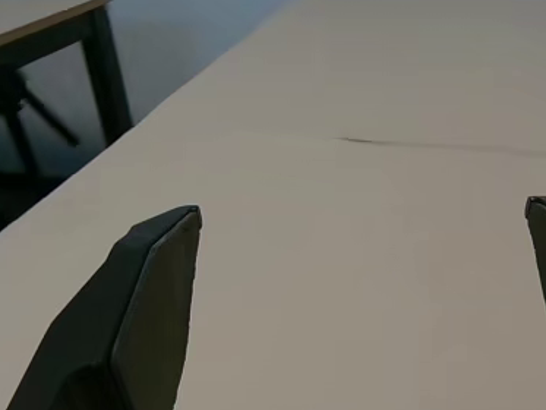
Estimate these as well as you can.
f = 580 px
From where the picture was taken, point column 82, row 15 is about 113.1 cm away.
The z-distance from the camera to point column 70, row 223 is 38.6 cm.
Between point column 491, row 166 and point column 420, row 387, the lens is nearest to point column 420, row 387.
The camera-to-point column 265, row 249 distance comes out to 34.2 cm.
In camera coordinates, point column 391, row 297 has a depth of 29.3 cm.
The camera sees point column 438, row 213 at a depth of 36.0 cm.
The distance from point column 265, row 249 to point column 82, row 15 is 94.9 cm.
